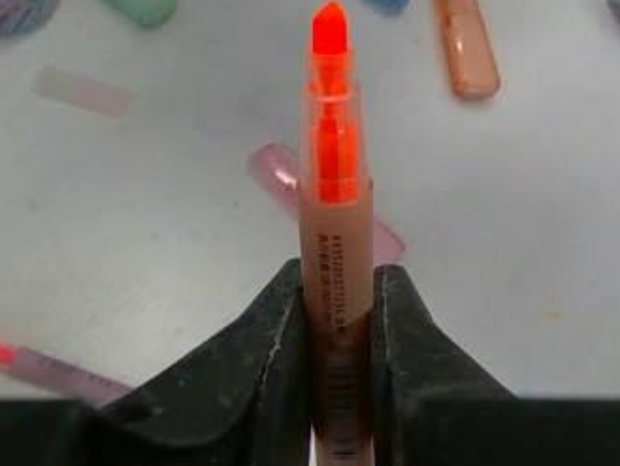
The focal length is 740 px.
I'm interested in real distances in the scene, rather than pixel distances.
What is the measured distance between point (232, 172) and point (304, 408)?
0.827 feet

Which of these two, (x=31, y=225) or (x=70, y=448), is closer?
(x=70, y=448)

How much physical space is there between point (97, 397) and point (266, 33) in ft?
0.65

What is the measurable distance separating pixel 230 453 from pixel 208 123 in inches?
12.29

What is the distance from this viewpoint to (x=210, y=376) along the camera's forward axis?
90 mm

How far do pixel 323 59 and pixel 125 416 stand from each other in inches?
1.88

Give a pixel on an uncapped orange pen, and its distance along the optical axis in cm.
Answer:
[332,172], 10.1 cm

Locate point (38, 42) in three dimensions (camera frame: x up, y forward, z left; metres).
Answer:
(0.090, 0.355, 0.127)

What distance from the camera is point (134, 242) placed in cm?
33.9

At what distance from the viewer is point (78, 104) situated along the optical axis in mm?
351

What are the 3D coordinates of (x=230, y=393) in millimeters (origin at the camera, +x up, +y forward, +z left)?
(-18, 85, 9)

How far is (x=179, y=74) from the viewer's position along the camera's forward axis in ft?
1.21

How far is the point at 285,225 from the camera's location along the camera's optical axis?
14.12 inches

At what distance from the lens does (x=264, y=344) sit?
3.99 inches

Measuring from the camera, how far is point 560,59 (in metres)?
0.43

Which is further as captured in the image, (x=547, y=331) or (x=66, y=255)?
(x=547, y=331)

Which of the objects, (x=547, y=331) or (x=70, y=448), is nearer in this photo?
(x=70, y=448)

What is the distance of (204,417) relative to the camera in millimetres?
76
